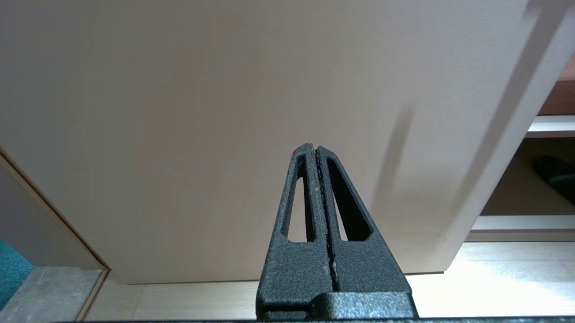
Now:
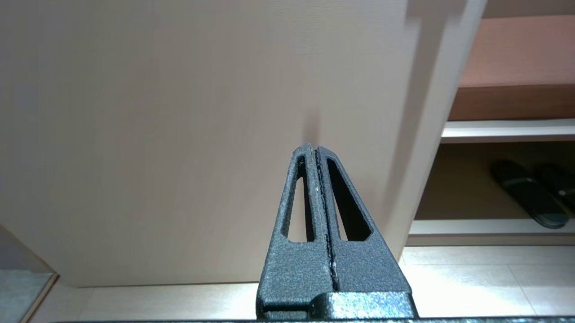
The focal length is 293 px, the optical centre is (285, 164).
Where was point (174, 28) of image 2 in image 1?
[289, 20]
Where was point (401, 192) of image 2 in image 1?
[475, 187]
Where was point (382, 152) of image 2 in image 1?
[466, 147]
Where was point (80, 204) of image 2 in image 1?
[150, 200]
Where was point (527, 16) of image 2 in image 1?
out of view
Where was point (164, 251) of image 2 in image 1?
[224, 248]
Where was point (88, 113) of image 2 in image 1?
[181, 107]
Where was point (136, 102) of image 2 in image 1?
[232, 96]
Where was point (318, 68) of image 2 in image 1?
[424, 62]
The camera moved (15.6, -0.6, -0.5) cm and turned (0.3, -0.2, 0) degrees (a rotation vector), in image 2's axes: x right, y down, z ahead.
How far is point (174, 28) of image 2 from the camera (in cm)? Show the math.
Match in image 1: (289, 20)
Lens distortion: small
With the camera's turn undone = (289, 20) rotated by (-0.3, 0.2, 0) degrees = (290, 22)
Shift in x = 290 - 174 = 116 px
Pixels from centre = 290 - 285 = 5 px
Depth = (focal length * move right - pixels from centre * move ahead) / shift = (293 * 15.6 - 5 * (-0.5)) / 116 = (4570.8 - (-2.5)) / 116 = 4573.3 / 116 = 39.4 cm
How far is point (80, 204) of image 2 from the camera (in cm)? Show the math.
Match in image 1: (150, 200)
Lens distortion: small
With the camera's turn undone = (150, 200) rotated by (-0.3, 0.2, 0) degrees = (151, 201)
Shift in x = 151 - 80 = 71 px
Pixels from centre = 151 - 285 = -134 px
Depth = (focal length * move right - pixels from centre * move ahead) / shift = (293 * 15.6 - (-134) * (-0.5)) / 71 = (4570.8 - 67) / 71 = 4503.8 / 71 = 63.4 cm
